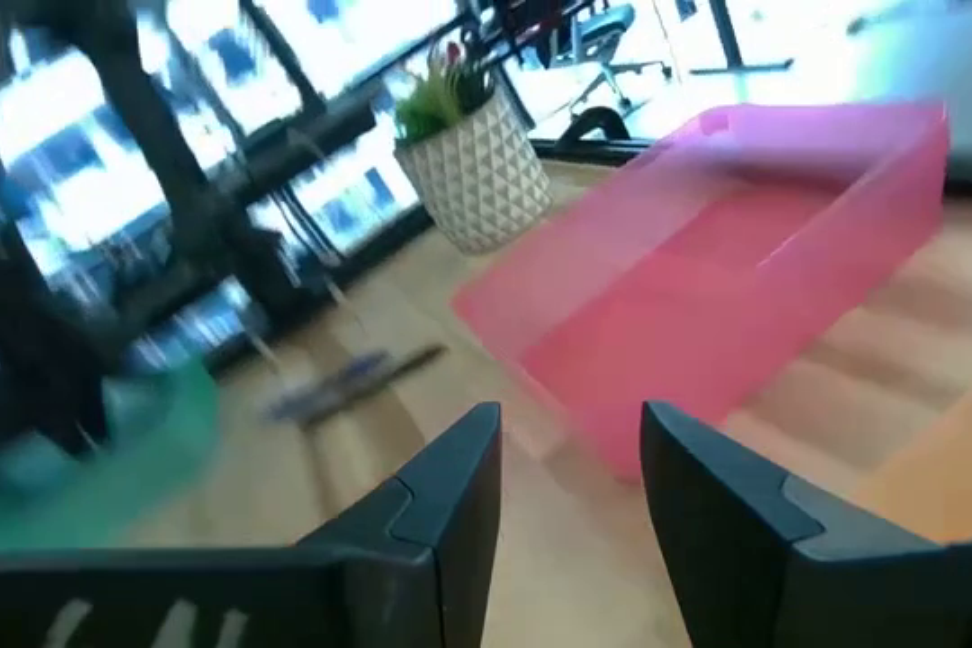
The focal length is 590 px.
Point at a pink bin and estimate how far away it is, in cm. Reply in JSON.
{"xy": [661, 296], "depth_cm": 40.7}
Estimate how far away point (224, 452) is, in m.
0.55
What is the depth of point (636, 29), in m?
3.98
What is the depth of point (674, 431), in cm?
9.2
